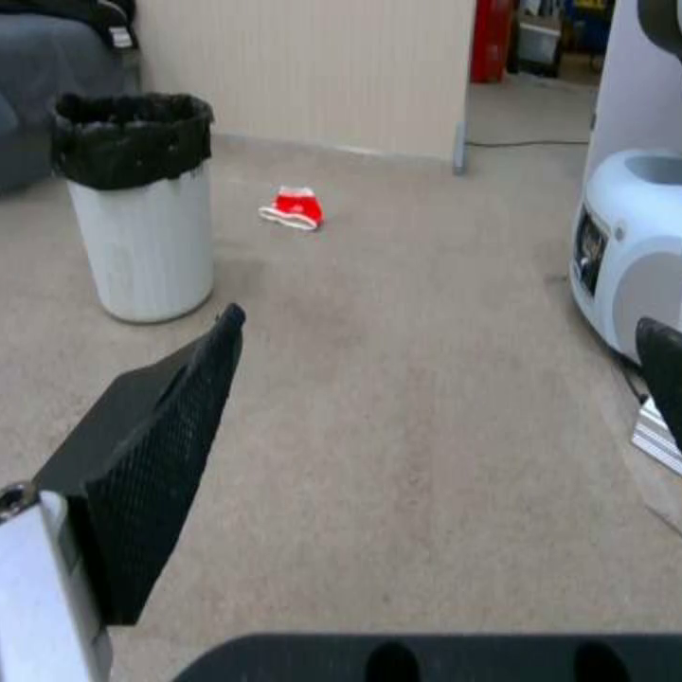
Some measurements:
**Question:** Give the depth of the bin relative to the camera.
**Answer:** 71.1 cm.

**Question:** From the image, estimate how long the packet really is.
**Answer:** 13.0 cm.

